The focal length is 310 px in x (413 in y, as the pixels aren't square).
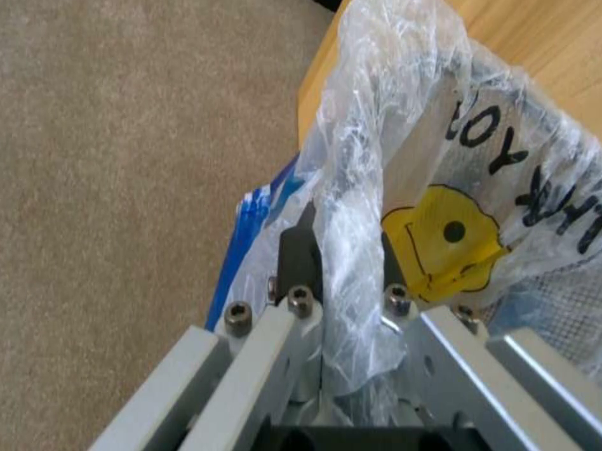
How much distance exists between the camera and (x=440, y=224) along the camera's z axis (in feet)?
0.723

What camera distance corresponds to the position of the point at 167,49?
56.1 cm

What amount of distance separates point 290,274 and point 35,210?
438 millimetres

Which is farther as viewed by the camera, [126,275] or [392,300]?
[126,275]

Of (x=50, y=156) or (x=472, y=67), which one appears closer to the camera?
(x=472, y=67)

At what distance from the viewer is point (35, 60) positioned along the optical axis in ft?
1.467

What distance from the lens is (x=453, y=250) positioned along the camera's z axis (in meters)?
0.230

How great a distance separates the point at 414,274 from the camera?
9.83 inches

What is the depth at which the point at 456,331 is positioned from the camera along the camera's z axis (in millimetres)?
82

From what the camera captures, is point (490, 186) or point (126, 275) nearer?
point (490, 186)

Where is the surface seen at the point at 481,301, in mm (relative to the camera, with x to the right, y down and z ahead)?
(143, 45, 244)

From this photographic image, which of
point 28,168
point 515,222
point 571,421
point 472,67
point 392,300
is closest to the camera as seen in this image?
point 571,421

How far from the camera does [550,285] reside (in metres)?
0.212

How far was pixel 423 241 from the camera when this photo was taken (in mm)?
232

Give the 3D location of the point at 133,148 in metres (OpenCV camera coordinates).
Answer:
(-0.259, -0.089, 0.472)

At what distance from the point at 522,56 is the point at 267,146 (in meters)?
0.424

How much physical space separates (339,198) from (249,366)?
0.202 ft

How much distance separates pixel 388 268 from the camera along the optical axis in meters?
0.113

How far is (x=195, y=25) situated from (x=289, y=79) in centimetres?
20.5

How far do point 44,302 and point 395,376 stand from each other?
43.1cm

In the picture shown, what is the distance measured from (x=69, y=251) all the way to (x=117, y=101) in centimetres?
19.7

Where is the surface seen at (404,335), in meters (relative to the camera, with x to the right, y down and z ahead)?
(0.032, 0.026, 0.096)

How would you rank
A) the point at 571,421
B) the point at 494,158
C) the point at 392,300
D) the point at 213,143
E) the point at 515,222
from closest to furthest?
the point at 571,421 → the point at 392,300 → the point at 494,158 → the point at 515,222 → the point at 213,143
